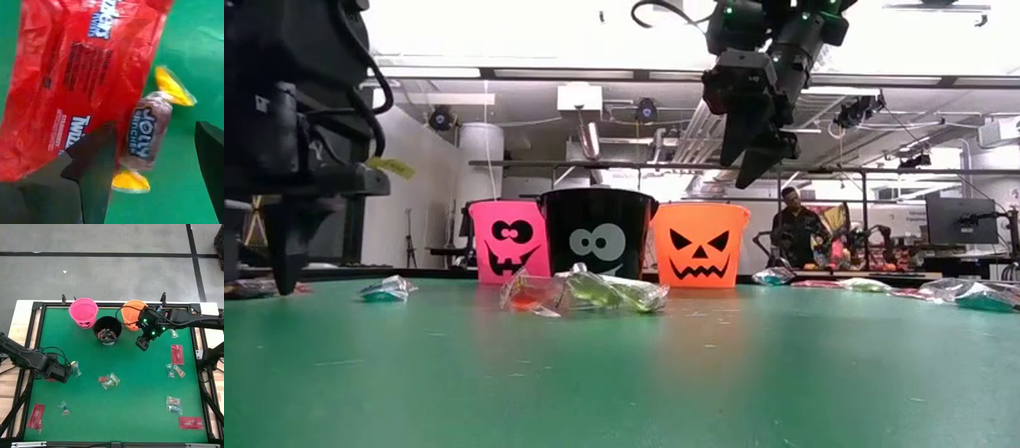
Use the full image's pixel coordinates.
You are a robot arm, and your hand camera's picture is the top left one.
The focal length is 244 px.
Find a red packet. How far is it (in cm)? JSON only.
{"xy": [83, 59], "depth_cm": 9.4}
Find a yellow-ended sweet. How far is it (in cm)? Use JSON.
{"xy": [146, 128], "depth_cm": 9.9}
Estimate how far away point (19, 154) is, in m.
0.103
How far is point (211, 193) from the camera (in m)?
0.089
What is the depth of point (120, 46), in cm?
9.5
